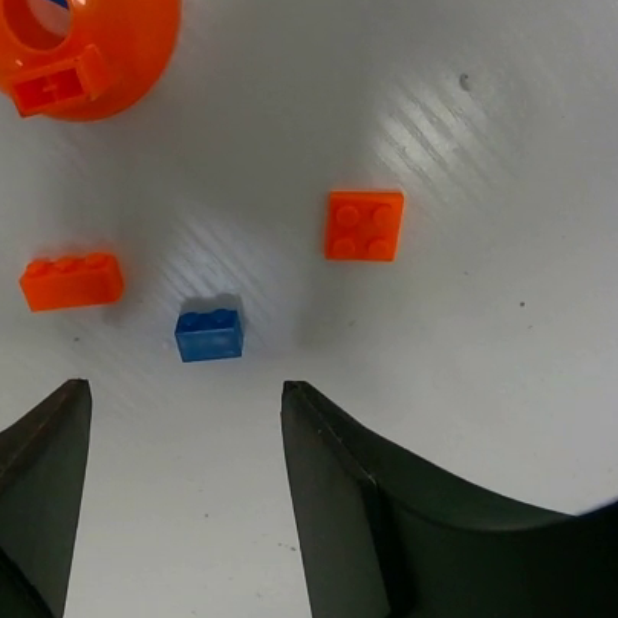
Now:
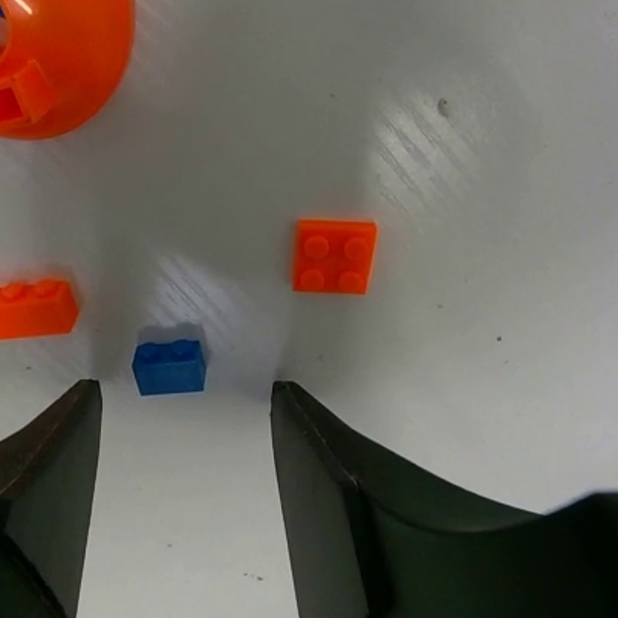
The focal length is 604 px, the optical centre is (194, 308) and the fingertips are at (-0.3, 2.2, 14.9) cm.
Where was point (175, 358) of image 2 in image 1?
[214, 326]
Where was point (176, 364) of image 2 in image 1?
[216, 332]
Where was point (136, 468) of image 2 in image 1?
[175, 434]
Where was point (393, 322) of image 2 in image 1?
[421, 288]
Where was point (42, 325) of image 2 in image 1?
[91, 295]
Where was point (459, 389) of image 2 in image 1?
[484, 355]
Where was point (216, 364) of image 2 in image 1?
[253, 332]
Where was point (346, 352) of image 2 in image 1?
[376, 319]
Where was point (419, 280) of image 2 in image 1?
[445, 248]
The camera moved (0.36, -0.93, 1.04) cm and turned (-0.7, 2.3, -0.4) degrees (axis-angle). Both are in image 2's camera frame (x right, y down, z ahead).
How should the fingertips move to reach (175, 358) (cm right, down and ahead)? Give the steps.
In image 1: (214, 326)
Lens distortion: small
Corrected for the turn = (214, 326) rotated by (0.7, -2.3, 0.4) degrees = (190, 319)
Disparity in y = 319 - 358 = -39 px
Pixels from centre = 319 - 308 = 11 px
Depth = (focal length * move down - pixels from centre * move ahead) / disparity = (604 * (-0.93) - 11 * 1.04) / (-39) = (-561.72 - 11.44) / (-39) = -573.16 / (-39) = 14.7 cm
Right of the camera = (x - centre x) * depth / focal length = (175 - 194) * 14.7 / 604 = -0.5 cm
Down from the camera = (y - centre y) * depth / focal length = (358 - 308) * 14.7 / 604 = 1.2 cm
Offset = (right, down, depth) - fingertips = (-0.5, 1.2, 14.7) - (-0.3, 2.2, 14.9) = (-0.2, -1.0, -0.2) cm
Would the fingertips close on that exact spot? maybe
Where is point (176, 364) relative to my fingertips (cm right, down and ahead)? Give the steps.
In image 1: (216, 332)
Lens distortion: small
Corrected for the turn = (216, 332) rotated by (0.7, -2.3, 0.4) degrees = (192, 325)
Disparity in y = 325 - 364 = -39 px
Pixels from centre = 325 - 308 = 17 px
Depth = (focal length * move down - pixels from centre * move ahead) / disparity = (604 * (-0.93) - 17 * 1.04) / (-39) = (-561.72 - 17.68) / (-39) = -579.4 / (-39) = 14.9 cm
Right of the camera = (x - centre x) * depth / focal length = (176 - 194) * 14.9 / 604 = -0.4 cm
Down from the camera = (y - centre y) * depth / focal length = (364 - 308) * 14.9 / 604 = 1.4 cm
Offset = (right, down, depth) - fingertips = (-0.4, 1.4, 14.9) - (-0.3, 2.2, 14.9) = (-0.1, -0.8, 0.0) cm
Would the fingertips close on that exact spot? maybe
